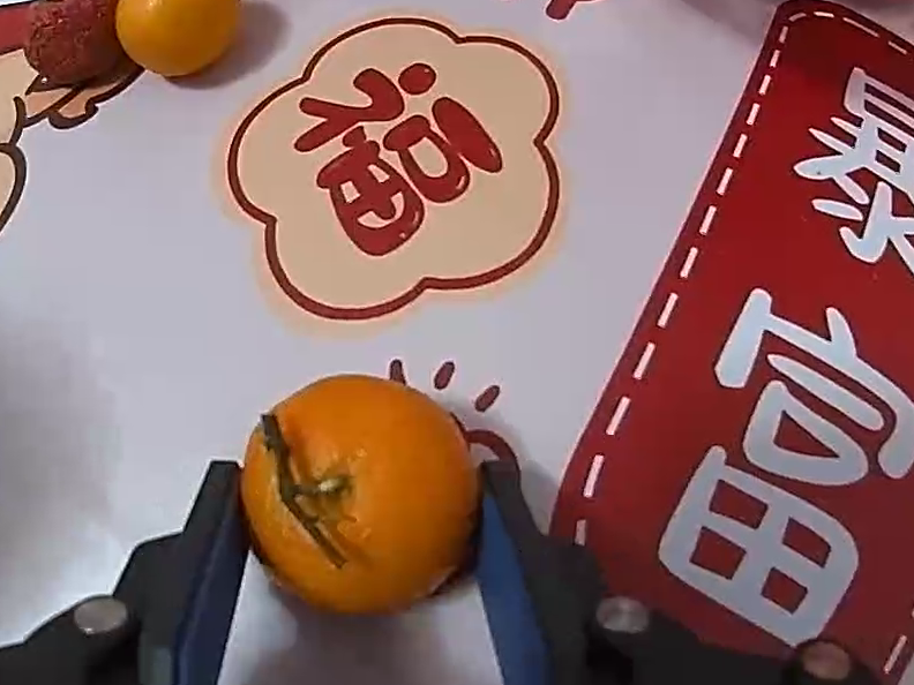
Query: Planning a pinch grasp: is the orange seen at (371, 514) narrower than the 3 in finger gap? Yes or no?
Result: yes
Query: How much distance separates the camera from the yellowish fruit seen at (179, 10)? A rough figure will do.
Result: 6 in
